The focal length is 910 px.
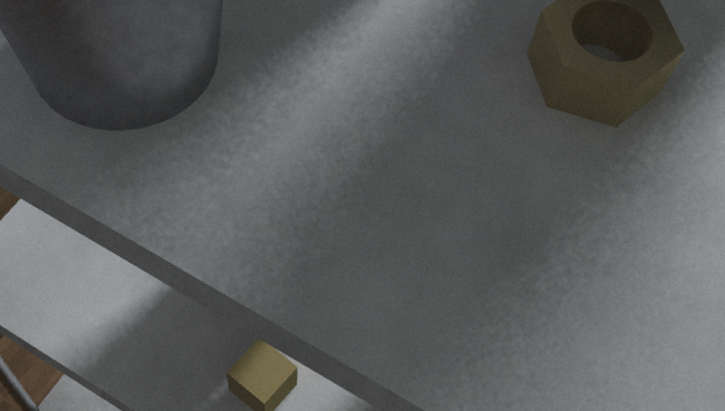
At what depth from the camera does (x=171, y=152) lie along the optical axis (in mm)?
275

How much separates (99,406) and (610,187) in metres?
0.478

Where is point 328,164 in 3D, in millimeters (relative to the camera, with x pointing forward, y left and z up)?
(277, 10, 13)

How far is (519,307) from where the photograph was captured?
0.844 feet

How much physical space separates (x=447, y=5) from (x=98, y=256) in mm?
258

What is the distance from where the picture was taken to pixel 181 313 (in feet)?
1.542

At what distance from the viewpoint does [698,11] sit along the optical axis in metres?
0.321

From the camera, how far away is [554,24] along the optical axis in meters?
0.286

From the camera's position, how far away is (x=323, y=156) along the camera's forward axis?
0.915ft

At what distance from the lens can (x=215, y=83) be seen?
0.953ft

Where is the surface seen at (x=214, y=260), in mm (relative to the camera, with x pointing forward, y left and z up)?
(258, 42, -16)

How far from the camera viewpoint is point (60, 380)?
0.657 meters

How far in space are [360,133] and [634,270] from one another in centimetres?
9.0
